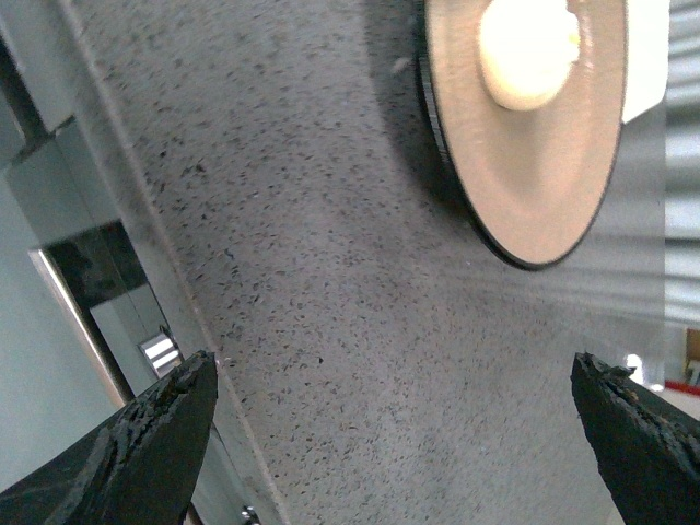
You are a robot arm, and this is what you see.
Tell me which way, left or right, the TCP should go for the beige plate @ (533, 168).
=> right
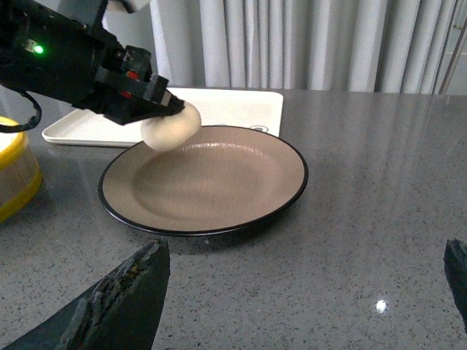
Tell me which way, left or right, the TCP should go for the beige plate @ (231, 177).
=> left
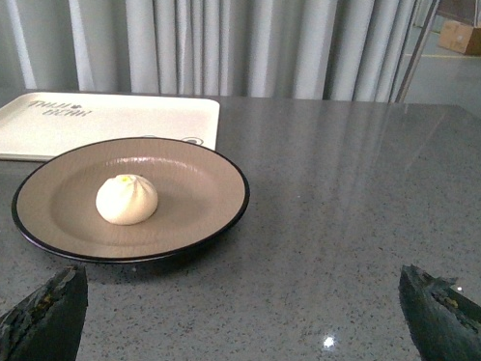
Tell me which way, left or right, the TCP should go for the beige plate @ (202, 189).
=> left
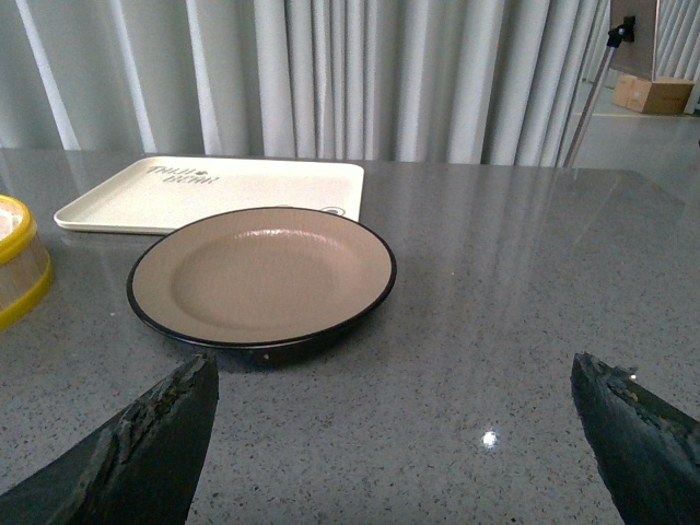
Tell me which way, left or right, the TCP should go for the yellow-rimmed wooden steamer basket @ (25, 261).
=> left
